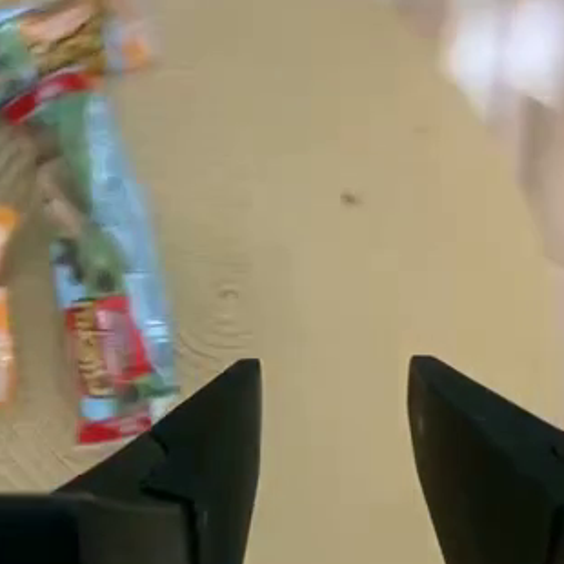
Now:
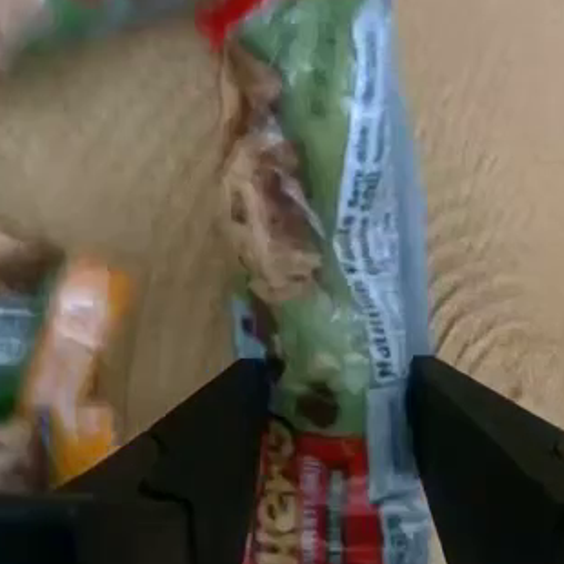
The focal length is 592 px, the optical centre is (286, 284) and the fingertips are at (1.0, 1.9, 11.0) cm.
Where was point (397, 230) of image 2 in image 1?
[125, 206]
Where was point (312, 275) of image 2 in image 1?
[88, 226]
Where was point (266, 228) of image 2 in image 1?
[63, 203]
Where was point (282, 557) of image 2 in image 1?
[96, 372]
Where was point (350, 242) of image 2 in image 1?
[101, 213]
